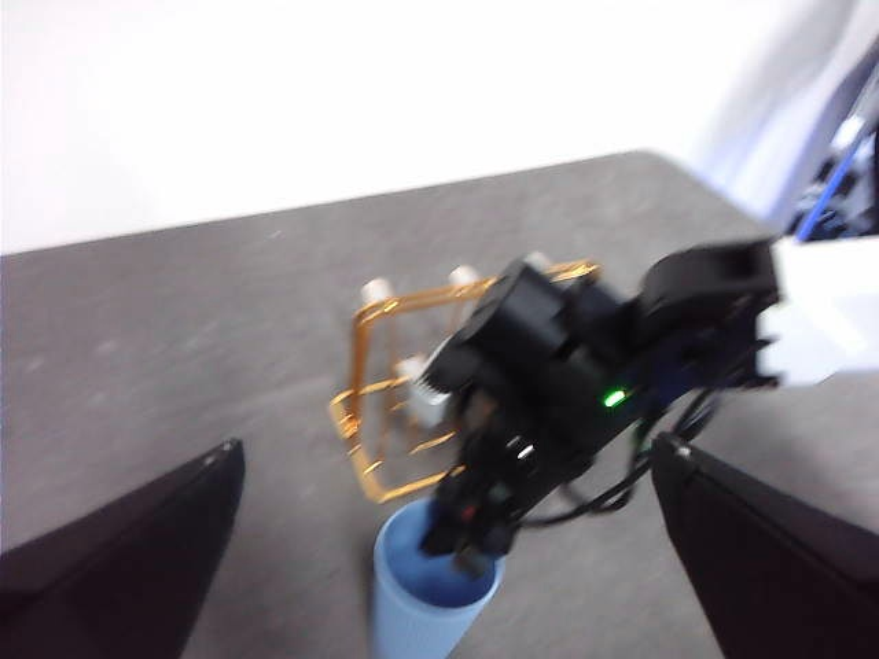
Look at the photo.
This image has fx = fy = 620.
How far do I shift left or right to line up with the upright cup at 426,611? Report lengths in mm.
Just about 14 millimetres left.

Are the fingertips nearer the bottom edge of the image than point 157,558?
No.

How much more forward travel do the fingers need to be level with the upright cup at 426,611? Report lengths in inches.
About 7 inches, forward only.

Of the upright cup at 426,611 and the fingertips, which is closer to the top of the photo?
The fingertips are closer to the top edge than the upright cup at 426,611.

